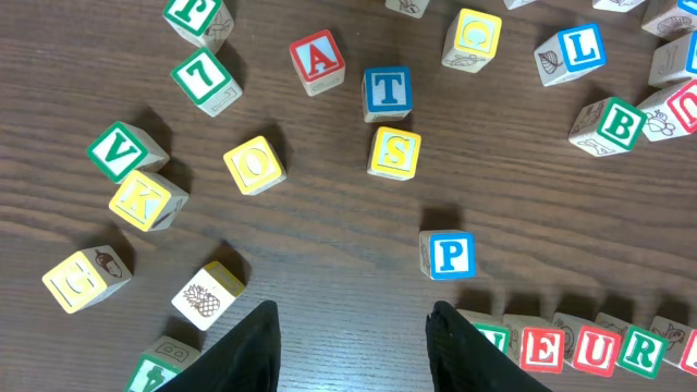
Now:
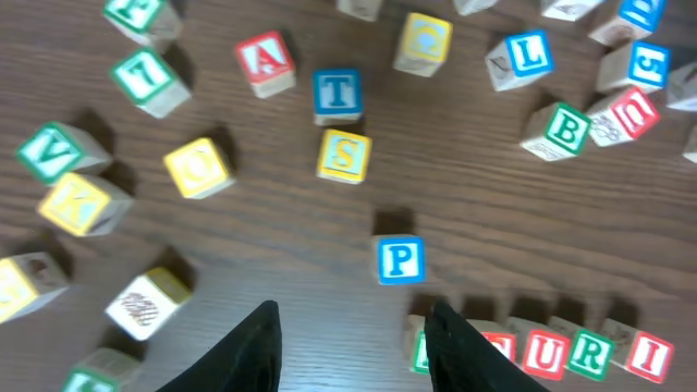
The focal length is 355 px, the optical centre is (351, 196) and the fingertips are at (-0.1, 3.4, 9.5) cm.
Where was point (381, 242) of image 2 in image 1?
[433, 238]
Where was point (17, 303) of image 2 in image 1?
[89, 293]
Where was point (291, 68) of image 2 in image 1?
[341, 66]
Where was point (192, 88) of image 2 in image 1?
[243, 87]
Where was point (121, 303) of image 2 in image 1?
[183, 295]
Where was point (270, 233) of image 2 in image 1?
[320, 228]
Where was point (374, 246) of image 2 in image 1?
[423, 242]
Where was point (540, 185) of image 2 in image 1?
[589, 181]
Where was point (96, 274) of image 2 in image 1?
[157, 267]
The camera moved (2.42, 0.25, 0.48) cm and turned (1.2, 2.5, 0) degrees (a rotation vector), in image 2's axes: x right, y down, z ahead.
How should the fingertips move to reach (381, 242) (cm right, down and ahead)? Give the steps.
In image 1: (433, 238)
Lens distortion: small
Corrected for the turn = (433, 238) rotated by (-1.2, -2.5, 0) degrees = (417, 245)
Disparity in x = 417 - 381 = 36 px
Pixels from centre = 417 - 351 = 66 px
Depth = (focal length · move right - pixels from centre · move ahead) / disparity = (355 · 2.42 - 66 · 0.48) / 36 = (859.1 - 31.68) / 36 = 827.42 / 36 = 23.0 cm
Right of the camera = (x - centre x) · depth / focal length = (381 - 351) · 23.0 / 355 = 1.9 cm
Down from the camera = (y - centre y) · depth / focal length = (242 - 196) · 23.0 / 355 = 3.0 cm
Offset = (right, down, depth) - fingertips = (1.9, 3.0, 23.0) - (-0.1, 3.4, 9.5) = (2.0, -0.4, 13.5) cm
Is that point where the fingertips would close? no
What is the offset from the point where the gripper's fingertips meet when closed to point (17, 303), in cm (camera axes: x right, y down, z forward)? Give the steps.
In image 1: (89, 293)
Lens distortion: small
Corrected for the turn = (89, 293) rotated by (-1.2, -2.5, 0) degrees = (63, 305)
Disparity in x = 63 - 17 = 46 px
Pixels from centre = 63 - 351 = -288 px
Depth = (focal length · move right - pixels from centre · move ahead) / disparity = (355 · 2.42 - (-288) · 0.48) / 46 = (859.1 - (-138.24)) / 46 = 997.34 / 46 = 21.7 cm
Right of the camera ≈ -20.6 cm
Down from the camera ≈ 6.6 cm
Offset = (right, down, depth) - fingertips = (-20.6, 6.6, 21.7) - (-0.1, 3.4, 9.5) = (-20.5, 3.2, 12.2) cm
Is that point where the fingertips would close? no
